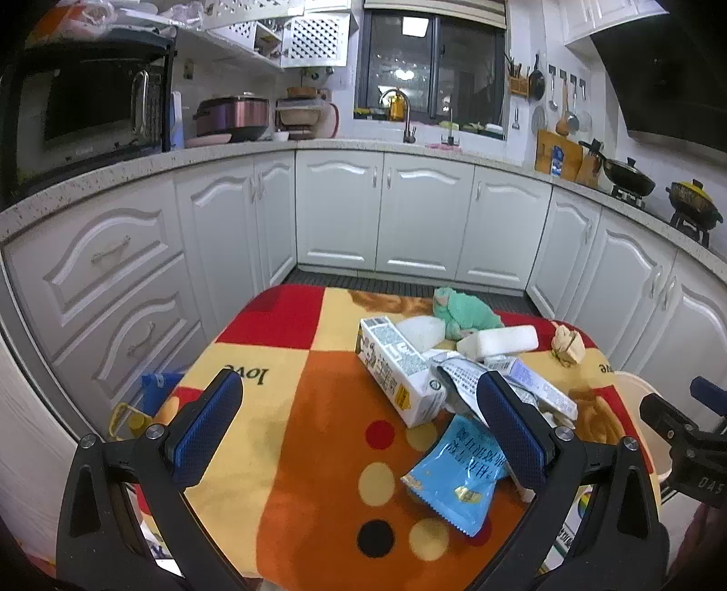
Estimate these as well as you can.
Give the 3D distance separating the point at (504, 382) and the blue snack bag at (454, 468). 5.4 inches
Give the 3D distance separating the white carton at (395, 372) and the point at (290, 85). 77.3 inches
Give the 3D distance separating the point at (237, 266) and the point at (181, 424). 37.6 inches
